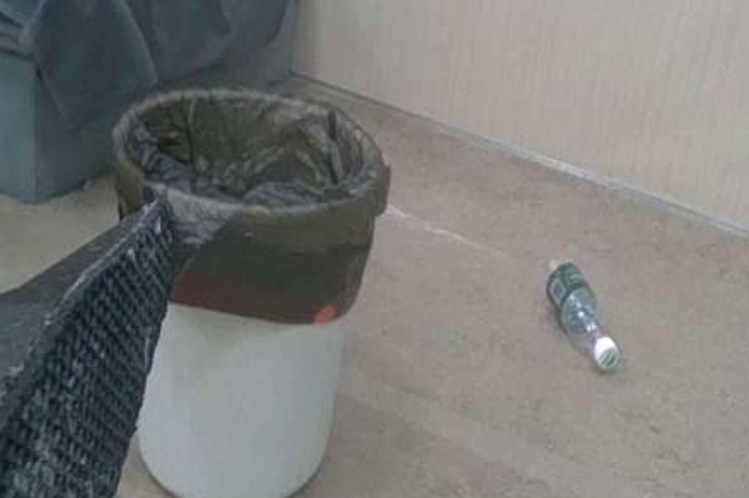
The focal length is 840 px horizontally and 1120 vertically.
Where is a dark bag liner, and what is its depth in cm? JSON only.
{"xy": [244, 145], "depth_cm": 89.1}
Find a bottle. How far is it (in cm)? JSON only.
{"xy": [575, 302], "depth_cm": 116.7}
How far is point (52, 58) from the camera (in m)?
1.10
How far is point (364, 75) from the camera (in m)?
1.82
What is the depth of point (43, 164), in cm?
118.6
